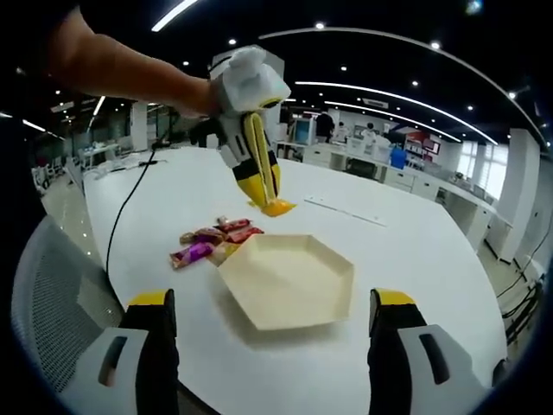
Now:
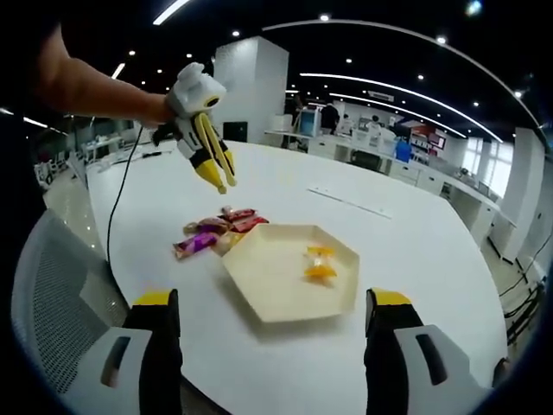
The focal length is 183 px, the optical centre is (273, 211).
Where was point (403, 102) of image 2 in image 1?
[398, 108]
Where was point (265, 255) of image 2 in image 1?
[260, 265]
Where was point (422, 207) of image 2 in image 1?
[417, 214]
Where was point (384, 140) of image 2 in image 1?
[378, 147]
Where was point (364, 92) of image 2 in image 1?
[358, 99]
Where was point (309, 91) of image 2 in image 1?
[305, 99]
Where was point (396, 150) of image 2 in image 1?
[390, 156]
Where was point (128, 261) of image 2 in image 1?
[125, 270]
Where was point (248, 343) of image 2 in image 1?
[244, 350]
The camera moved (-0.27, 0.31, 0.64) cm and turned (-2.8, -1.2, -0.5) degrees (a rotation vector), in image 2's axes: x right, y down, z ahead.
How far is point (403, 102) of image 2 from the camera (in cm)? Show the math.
Same point in image 1: (398, 108)
Lens distortion: too large to triangulate
Depth ≈ 411.8 cm
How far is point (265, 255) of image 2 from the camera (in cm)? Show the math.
Same point in image 1: (260, 265)
Lens distortion: small
With the camera's turn undone = (260, 265) rotated by (2.8, 1.2, 0.5) degrees = (264, 255)
Disparity in x = 264 − 265 = -1 px, too small to triangulate
Depth ≈ 31.0 cm
